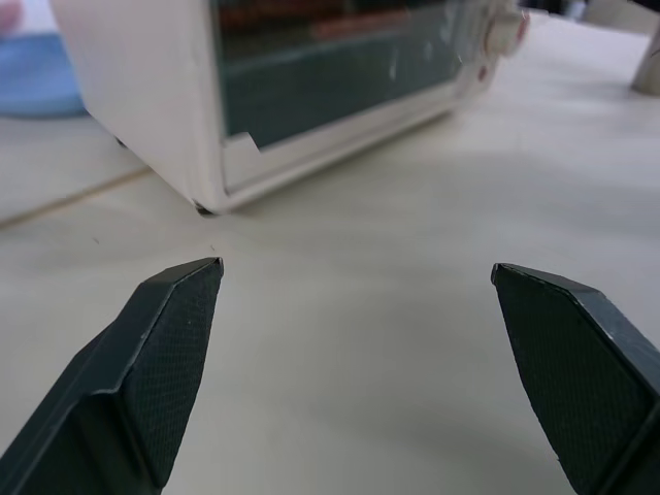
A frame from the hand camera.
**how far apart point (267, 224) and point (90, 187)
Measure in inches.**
around 5 inches

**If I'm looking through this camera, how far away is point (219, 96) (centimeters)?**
around 21 centimeters

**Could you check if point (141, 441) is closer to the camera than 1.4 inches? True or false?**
false

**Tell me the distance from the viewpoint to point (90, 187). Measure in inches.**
around 11 inches

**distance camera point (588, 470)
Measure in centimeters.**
around 7 centimeters

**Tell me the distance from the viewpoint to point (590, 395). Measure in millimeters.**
around 67 millimeters

